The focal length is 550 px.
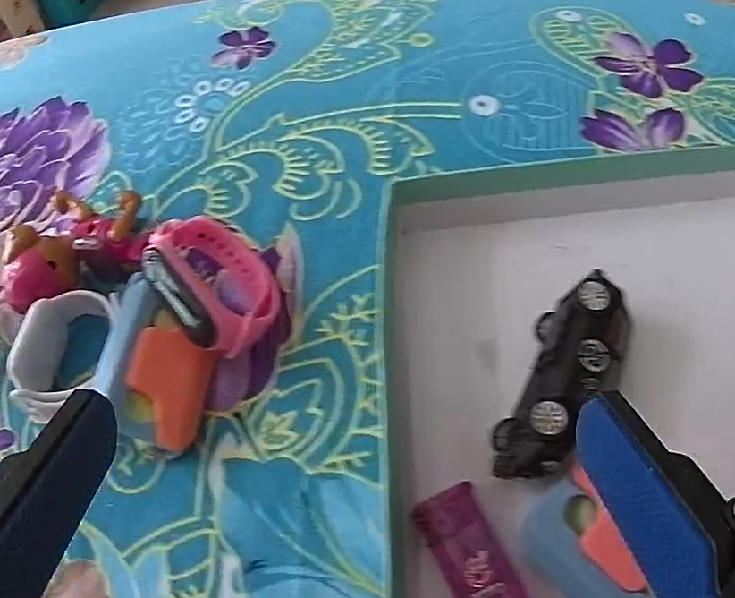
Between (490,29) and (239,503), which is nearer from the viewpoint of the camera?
(239,503)

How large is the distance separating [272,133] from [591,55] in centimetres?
18.7

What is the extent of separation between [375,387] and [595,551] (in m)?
0.098

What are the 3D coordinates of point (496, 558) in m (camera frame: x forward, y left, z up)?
(0.150, -0.039, -0.079)

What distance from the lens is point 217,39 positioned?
324 millimetres

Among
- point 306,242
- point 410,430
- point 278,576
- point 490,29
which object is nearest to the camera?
point 278,576

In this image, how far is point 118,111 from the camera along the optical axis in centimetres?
30.6

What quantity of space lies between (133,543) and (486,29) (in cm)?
31.9

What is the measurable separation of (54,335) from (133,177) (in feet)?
0.341

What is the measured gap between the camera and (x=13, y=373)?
0.605ft

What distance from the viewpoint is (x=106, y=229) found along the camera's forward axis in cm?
22.7

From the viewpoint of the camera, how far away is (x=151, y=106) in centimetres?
30.2

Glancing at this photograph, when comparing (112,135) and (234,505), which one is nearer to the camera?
(234,505)

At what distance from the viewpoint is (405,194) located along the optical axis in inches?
8.37

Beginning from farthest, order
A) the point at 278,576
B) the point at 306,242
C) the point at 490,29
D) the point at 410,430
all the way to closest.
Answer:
the point at 490,29 → the point at 306,242 → the point at 410,430 → the point at 278,576

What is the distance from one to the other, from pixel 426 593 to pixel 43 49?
0.481m

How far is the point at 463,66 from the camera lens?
0.279 m

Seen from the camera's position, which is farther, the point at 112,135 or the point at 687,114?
the point at 112,135

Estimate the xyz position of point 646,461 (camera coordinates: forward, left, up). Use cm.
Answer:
(8.4, -4.8, -2.9)

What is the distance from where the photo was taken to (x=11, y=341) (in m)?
0.229

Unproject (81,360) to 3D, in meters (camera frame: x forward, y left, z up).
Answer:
(0.222, 0.127, -0.030)

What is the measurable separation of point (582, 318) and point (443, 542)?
0.082 metres

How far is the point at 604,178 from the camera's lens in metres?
0.208
